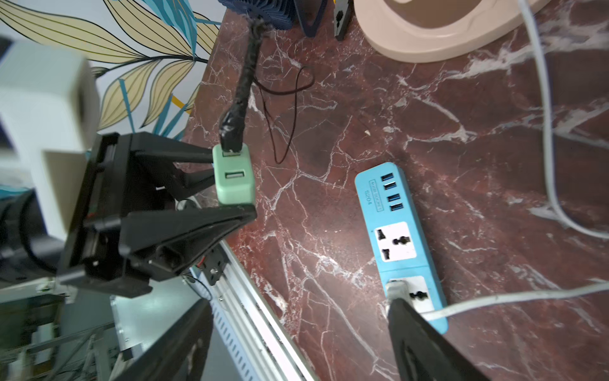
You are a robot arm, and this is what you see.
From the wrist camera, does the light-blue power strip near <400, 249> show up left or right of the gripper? Going by the photo, right.
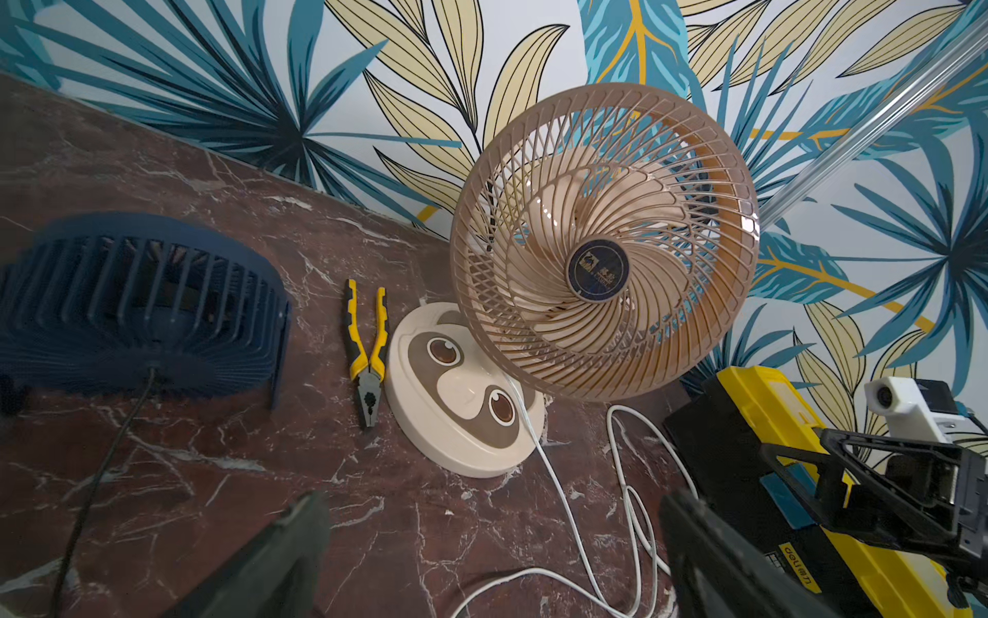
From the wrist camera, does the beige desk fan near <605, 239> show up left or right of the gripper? Going by the photo, right.
